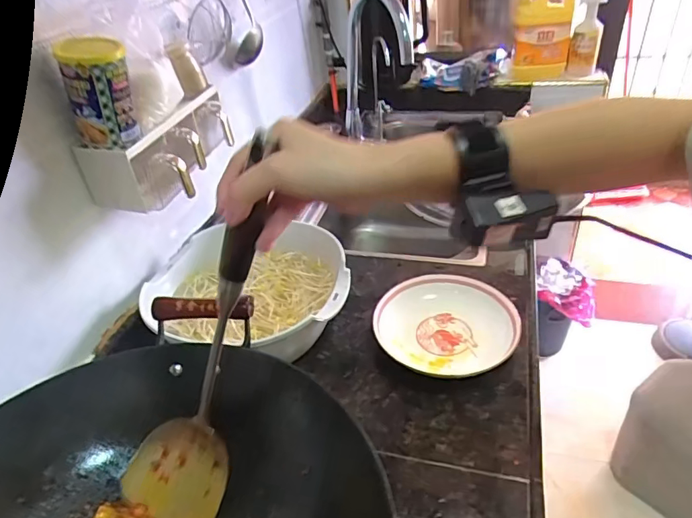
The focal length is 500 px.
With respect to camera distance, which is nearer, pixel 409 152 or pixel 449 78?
pixel 409 152

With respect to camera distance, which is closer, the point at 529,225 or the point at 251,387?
the point at 529,225

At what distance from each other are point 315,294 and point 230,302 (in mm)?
365

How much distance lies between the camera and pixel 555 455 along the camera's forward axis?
1403mm

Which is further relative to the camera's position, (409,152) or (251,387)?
(251,387)

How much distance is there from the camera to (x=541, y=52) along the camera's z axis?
1601mm

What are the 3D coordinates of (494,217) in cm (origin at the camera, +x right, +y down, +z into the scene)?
(9.2, -2.6, 30.8)

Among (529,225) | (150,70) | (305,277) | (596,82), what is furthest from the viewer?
(596,82)

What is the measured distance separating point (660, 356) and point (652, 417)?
2.014 ft

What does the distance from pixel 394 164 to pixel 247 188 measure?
10.0cm

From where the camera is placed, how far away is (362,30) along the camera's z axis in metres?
1.326

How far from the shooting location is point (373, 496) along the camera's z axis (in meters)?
0.405

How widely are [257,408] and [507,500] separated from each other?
289mm

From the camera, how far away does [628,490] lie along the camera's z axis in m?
1.301

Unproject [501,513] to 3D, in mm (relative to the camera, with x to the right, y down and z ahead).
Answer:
(165, 271, 527)

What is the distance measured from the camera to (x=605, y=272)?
2081mm

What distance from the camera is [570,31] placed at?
62.66 inches

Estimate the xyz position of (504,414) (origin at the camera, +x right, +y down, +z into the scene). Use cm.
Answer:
(19.7, 19.4, 61.8)

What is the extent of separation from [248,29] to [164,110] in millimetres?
435

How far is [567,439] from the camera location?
1450 mm

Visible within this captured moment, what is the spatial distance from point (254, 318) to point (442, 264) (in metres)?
0.352

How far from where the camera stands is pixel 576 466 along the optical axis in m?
1.363

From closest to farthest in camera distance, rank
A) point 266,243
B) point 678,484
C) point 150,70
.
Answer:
point 266,243 < point 150,70 < point 678,484
